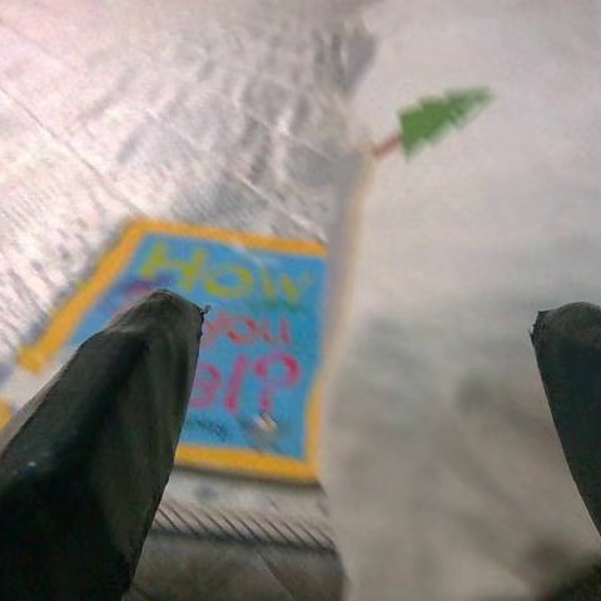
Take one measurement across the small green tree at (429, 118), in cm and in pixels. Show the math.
Real span ≈ 4.4 cm
Edges: (399, 136), (485, 88)
Span in the image = √((485 − 399)² + (136 − 88)²) = 98 px
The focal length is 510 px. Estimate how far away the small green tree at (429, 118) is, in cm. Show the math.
Distance = focal length × real span / span in the image = 510 × 4.4 / 98 = 22.9 cm
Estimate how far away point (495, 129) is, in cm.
21.0
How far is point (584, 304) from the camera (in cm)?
9.6
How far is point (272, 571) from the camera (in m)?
0.20
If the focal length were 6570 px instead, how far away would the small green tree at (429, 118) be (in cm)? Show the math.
Distance = focal length × real span / span in the image = 6570 × 4.4 / 98 = 295.0 cm
